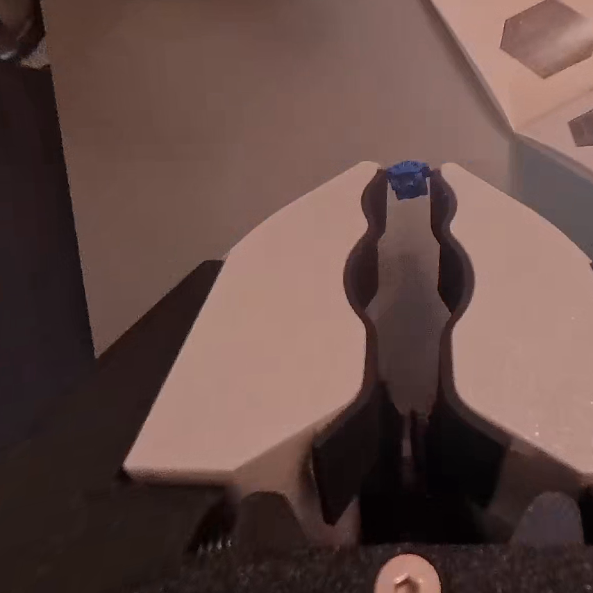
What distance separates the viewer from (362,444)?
0.253 feet

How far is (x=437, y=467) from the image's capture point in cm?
15.1

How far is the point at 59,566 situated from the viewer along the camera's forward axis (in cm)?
6.6

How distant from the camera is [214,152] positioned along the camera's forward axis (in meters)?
0.183

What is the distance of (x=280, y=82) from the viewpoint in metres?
0.180

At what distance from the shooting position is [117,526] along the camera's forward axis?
6.9 cm

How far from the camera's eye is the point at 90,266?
0.188 metres

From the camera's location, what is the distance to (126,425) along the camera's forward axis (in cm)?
7.8

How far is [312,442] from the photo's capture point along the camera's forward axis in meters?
0.072
